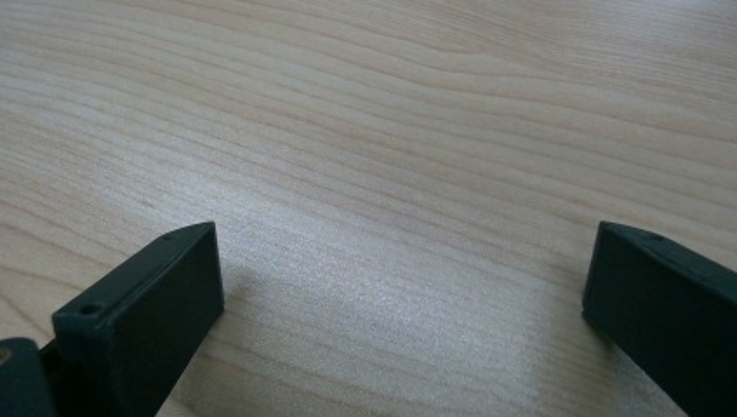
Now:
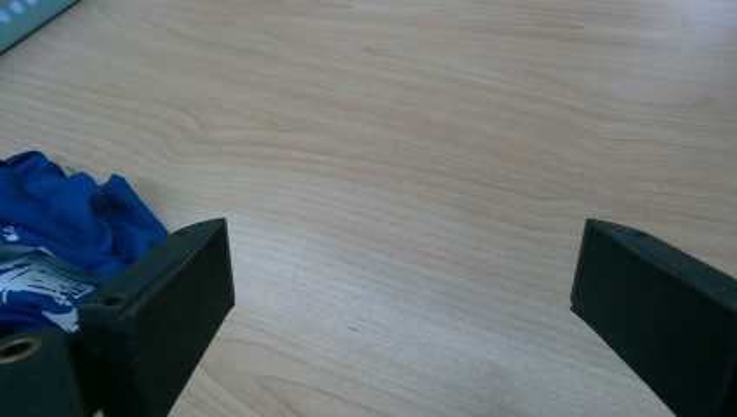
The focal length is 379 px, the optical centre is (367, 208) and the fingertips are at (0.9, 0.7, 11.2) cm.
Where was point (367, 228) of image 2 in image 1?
[199, 76]
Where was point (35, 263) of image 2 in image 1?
out of view
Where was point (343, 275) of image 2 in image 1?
[149, 132]
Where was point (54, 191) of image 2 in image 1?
out of view
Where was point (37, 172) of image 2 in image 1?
out of view
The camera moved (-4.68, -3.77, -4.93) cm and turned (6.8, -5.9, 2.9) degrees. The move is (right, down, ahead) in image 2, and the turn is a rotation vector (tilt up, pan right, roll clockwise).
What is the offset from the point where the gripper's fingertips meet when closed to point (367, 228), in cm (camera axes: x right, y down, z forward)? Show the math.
Same point in image 1: (199, 76)
Lens distortion: small
With the camera's turn undone = (199, 76) rotated by (-6.8, 5.9, -2.9) degrees = (243, 136)
Shift in x = 243 - 367 = -124 px
Pixels from centre = 243 - 367 = -124 px
Depth = (focal length × move right - pixels from centre × move ahead) / shift = (379 × (-4.68) - (-124) × (-4.93)) / (-124) = (-1773.72 - 611.32) / (-124) = -2385.04 / (-124) = 19.2 cm
Right of the camera = (x - centre x) × depth / focal length = (367 - 367) × 19.2 / 379 = 0.0 cm
Down from the camera = (y - centre y) × depth / focal length = (228 - 208) × 19.2 / 379 = 1.0 cm
Offset = (right, down, depth) - fingertips = (0.0, 1.0, 19.2) - (0.9, 0.7, 11.2) = (-0.9, 0.3, 8.0) cm
Would closing now pinch that exact spot? no
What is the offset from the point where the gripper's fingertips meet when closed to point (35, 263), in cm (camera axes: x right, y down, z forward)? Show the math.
Same point in image 1: out of view, so can't triangulate
Estimated depth ≈ 15.2 cm
Right of the camera ≈ -13.5 cm
Down from the camera ≈ 2.2 cm
Offset = (right, down, depth) - fingertips = (-13.5, 2.2, 15.2) - (0.9, 0.7, 11.2) = (-14.4, 1.5, 4.0) cm
Would closing now pinch that exact spot? no
